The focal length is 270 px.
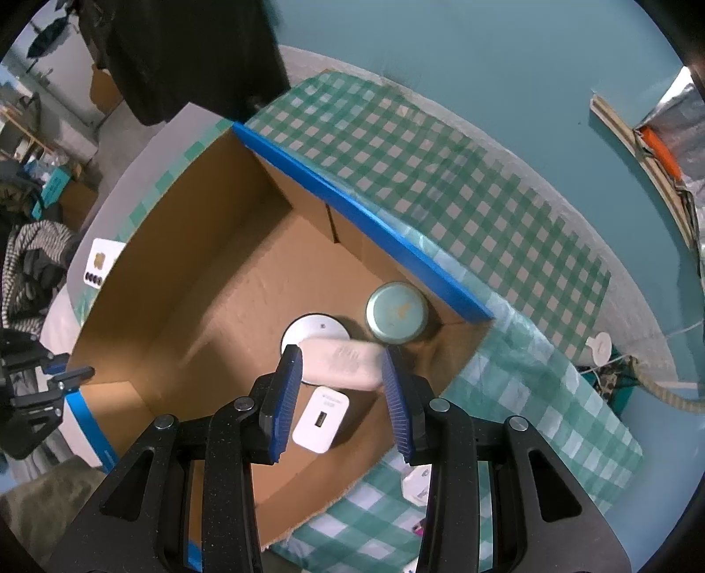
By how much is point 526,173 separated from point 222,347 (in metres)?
0.79

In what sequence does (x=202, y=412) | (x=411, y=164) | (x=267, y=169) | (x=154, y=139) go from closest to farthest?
(x=267, y=169)
(x=202, y=412)
(x=154, y=139)
(x=411, y=164)

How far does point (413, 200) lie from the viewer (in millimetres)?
608

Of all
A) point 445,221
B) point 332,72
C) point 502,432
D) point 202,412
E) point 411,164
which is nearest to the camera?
point 502,432

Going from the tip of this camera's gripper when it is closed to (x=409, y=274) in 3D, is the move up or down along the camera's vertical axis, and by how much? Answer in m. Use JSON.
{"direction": "up", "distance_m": 0.043}

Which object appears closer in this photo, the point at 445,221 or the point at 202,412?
the point at 202,412

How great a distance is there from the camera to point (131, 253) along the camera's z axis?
168mm

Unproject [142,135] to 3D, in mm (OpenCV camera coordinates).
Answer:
(-1263, -954, 1184)

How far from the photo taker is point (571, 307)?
1.730ft

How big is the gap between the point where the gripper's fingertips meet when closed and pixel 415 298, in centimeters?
7.6

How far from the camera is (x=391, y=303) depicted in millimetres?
182

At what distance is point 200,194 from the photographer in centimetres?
19.5

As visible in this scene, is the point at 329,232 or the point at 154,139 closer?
the point at 329,232

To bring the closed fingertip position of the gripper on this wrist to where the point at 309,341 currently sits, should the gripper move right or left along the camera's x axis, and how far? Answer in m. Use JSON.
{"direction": "left", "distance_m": 0.024}

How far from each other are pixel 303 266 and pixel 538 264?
62.7 cm

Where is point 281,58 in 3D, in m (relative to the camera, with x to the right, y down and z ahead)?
(-0.246, -0.925, 0.805)

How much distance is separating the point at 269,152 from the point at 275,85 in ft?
3.56

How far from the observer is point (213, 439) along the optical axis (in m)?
0.06

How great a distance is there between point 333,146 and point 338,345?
0.65 meters

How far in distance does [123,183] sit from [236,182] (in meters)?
0.28

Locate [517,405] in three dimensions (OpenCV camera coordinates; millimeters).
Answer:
(180, 123, 215)

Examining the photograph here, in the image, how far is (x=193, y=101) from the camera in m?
0.69

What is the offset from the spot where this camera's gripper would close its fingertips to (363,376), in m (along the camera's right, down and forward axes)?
(0.014, 0.025, 0.046)

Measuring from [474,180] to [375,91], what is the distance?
413mm

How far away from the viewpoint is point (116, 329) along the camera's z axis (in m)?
0.19

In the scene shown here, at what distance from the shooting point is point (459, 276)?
0.797 ft

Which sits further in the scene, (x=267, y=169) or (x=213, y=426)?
(x=267, y=169)
